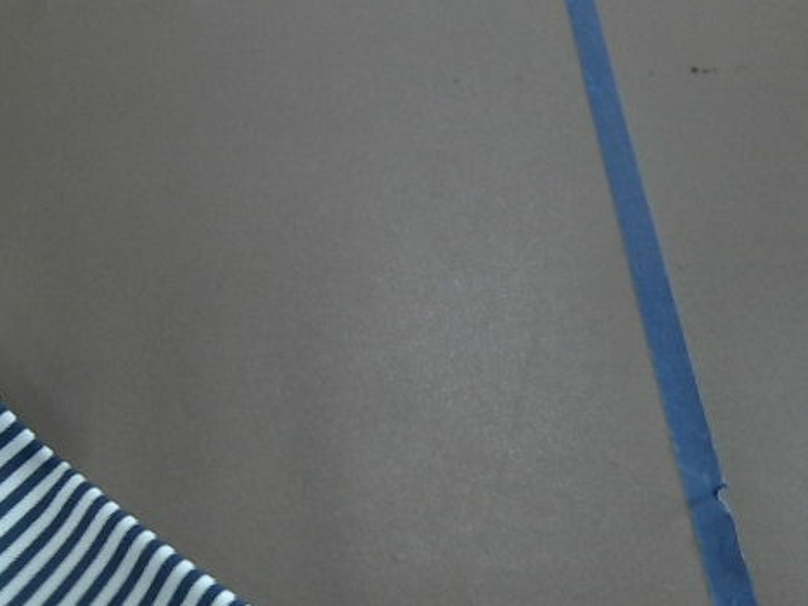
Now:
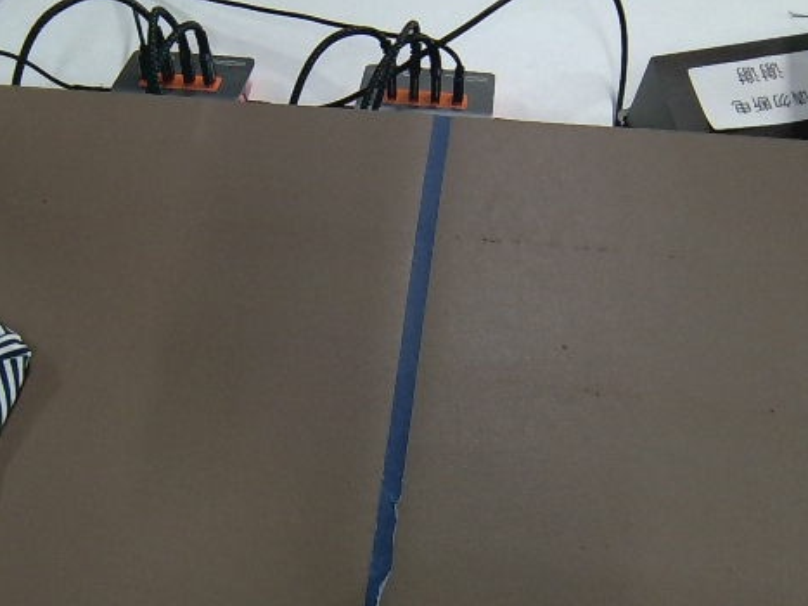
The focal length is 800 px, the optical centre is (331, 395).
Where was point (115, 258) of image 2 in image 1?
[92, 169]
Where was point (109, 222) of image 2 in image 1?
[75, 120]
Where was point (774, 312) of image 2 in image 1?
out of view
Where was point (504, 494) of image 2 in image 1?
out of view
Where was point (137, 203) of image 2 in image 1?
[118, 89]
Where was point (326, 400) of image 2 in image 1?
[525, 333]
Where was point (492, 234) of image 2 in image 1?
[702, 65]
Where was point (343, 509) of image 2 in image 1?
[624, 516]
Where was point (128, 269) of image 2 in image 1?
[119, 181]
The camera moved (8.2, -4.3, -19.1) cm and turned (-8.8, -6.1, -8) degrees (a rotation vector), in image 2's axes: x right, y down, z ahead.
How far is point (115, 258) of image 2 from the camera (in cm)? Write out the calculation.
In image 1: (92, 169)
Lens distortion: small
Without the rotation = (92, 169) rotated by (8.8, 6.1, 8) degrees = (214, 10)
Parallax in y = 10 − 258 = -248 px
Pixels from centre = 10 − 395 = -385 px
Depth = (focal length × move down − pixels from centre × move ahead) / parallax = (800 × (-4.3) − (-385) × (-19.1)) / (-248) = (-3440 − 7353.5) / (-248) = -10793.5 / (-248) = 43.5 cm
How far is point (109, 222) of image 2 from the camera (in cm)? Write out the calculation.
In image 1: (75, 120)
Lens distortion: small
Without the rotation = (75, 120) rotated by (8.8, 6.1, 8) degrees = (202, -46)
Parallax in y = -46 − 222 = -268 px
Pixels from centre = -46 − 395 = -441 px
Depth = (focal length × move down − pixels from centre × move ahead) / parallax = (800 × (-4.3) − (-441) × (-19.1)) / (-268) = (-3440 − 8423.1) / (-268) = -11863.1 / (-268) = 44.3 cm
